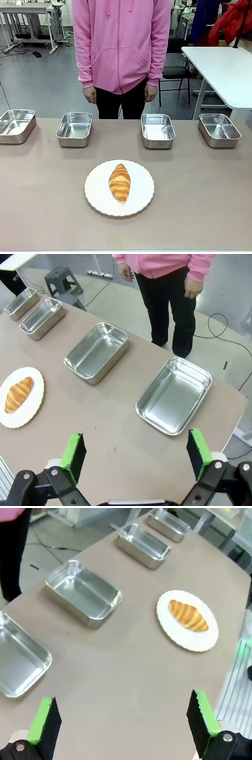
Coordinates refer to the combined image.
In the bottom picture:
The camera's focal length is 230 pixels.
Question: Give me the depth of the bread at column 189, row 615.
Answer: ~680 mm.

